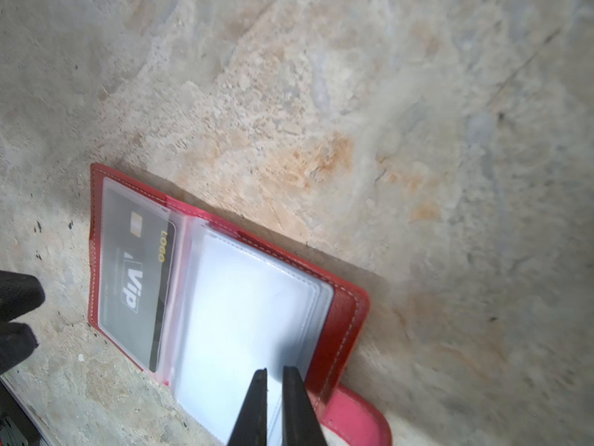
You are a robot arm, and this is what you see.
**To be at the black credit card, must the red card holder at (350,302) go farther from the camera or closer to it? Return JSON.**
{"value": "farther"}

**gripper needs to line up with the black credit card — move left or right? Return JSON.**
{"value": "left"}

**Should the gripper move down or up in the image if it needs to back off from the red card holder at (350,302)? Return JSON.**
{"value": "down"}

**If we want the gripper farther from the red card holder at (350,302), do we nudge it right or left? Return JSON.**
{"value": "left"}

**Tell me whether the red card holder at (350,302) needs to go down or up in the image to reach the black credit card. Return JSON.**
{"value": "up"}

